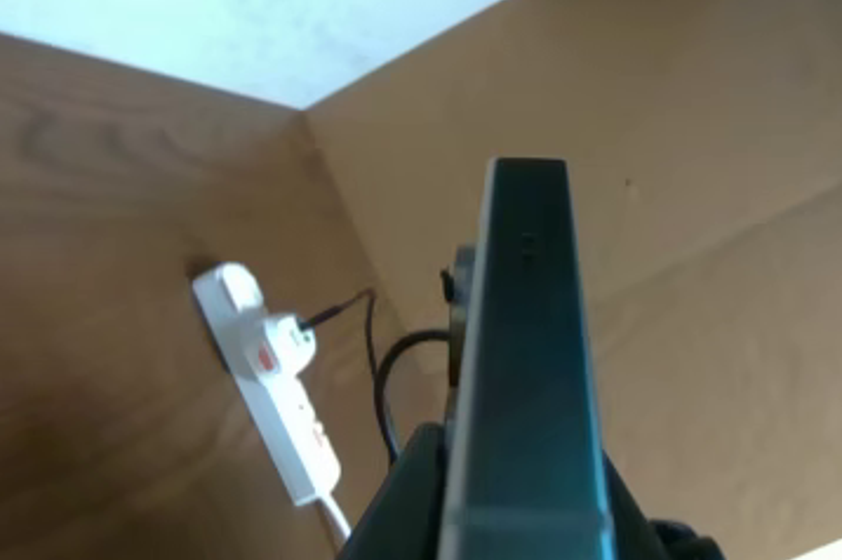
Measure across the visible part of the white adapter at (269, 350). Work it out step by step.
True span ≈ 20.8 cm
Edge pixels: (227, 264), (335, 486)
Apparent span = sqrt((335 - 227)^2 + (486 - 264)^2) = 247 px
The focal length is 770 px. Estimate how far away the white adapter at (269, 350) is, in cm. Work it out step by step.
Depth = focal length * true span / apparent span = 770 * 20.8 / 247 = 64.8 cm
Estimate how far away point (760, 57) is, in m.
0.95
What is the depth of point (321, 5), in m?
0.77
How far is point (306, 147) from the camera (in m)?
1.02
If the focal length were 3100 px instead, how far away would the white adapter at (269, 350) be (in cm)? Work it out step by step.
Depth = focal length * true span / apparent span = 3100 * 20.8 / 247 = 261.1 cm
